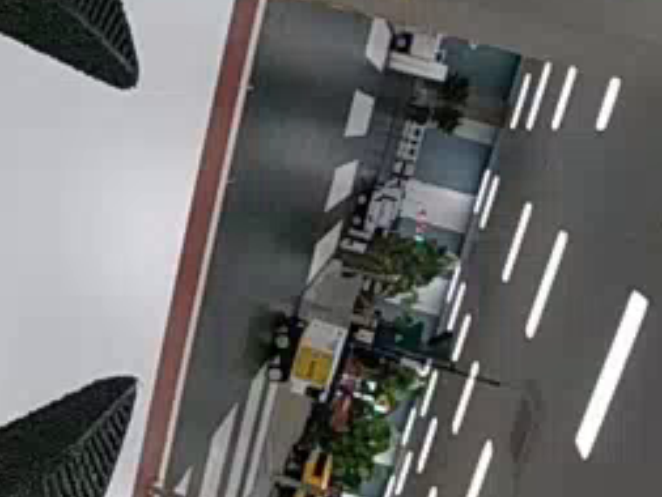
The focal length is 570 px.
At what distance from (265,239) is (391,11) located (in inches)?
93.57

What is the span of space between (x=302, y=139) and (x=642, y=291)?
2808 mm

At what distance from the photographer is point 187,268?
302.2 cm

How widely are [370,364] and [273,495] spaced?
583.3cm

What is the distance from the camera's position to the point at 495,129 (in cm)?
1397.0

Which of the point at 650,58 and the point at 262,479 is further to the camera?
the point at 262,479

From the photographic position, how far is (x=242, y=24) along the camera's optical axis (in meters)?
2.702

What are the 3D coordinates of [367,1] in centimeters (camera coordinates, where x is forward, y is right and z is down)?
(223.1, 14.9, -99.2)

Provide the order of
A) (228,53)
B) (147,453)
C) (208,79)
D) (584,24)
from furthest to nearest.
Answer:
1. (147,453)
2. (228,53)
3. (584,24)
4. (208,79)

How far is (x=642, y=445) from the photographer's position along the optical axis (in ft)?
10.769

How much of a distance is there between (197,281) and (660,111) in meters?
3.783

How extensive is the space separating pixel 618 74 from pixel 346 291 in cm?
668.1

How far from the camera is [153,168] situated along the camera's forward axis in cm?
44.8

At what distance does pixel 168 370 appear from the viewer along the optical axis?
3.166m

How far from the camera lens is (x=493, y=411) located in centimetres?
709.8

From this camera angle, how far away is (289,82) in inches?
149.59

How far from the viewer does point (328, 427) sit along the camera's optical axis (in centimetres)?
1058.3

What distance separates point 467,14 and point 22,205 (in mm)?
1994

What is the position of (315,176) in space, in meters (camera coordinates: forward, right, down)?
(5.563, -0.143, -0.709)

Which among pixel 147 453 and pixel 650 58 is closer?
pixel 650 58

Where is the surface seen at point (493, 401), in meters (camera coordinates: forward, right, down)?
(7.268, 2.107, 1.977)

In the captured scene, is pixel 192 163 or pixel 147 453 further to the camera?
pixel 147 453

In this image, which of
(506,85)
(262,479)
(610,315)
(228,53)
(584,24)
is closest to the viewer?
(584,24)
